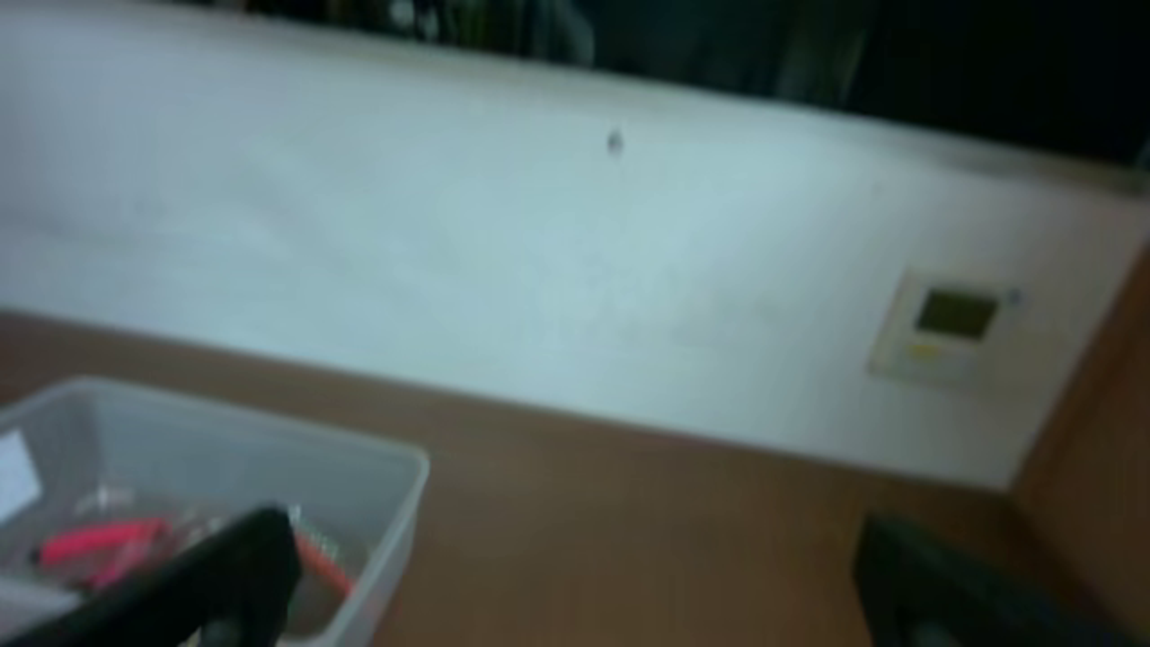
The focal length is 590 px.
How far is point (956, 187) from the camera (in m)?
0.598
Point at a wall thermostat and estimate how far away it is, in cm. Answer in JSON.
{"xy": [947, 317], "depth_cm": 64.6}
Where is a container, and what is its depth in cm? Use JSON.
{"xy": [117, 437], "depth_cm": 50.0}
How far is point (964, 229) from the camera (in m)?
0.613
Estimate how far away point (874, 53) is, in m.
0.607
